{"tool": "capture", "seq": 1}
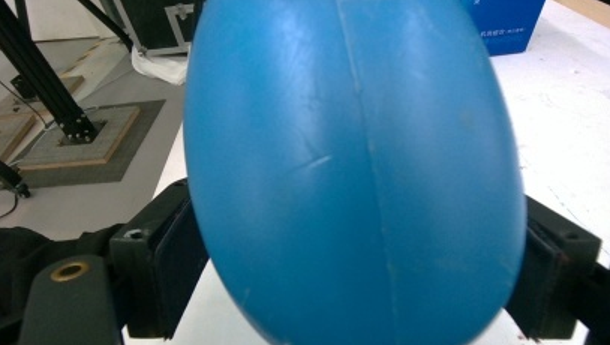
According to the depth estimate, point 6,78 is 70.7 in from the camera.
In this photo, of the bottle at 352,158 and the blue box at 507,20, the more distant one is the blue box.
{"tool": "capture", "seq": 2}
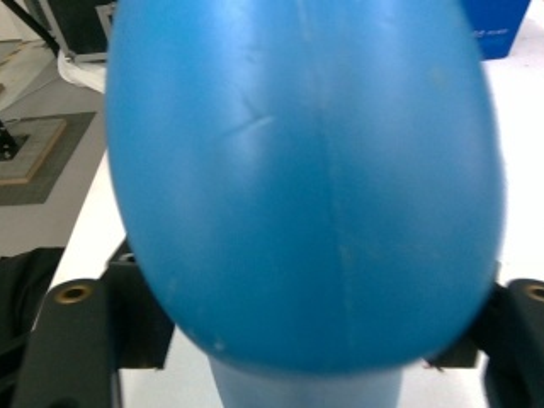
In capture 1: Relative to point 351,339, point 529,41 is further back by 13.2 in.
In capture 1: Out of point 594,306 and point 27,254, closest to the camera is point 594,306.
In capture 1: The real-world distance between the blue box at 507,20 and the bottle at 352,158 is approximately 15.5 in.
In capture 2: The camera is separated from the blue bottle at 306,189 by 1.8 in.
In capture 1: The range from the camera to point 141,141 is 57.2 in.
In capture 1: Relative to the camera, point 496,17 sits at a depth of 13.4 in.
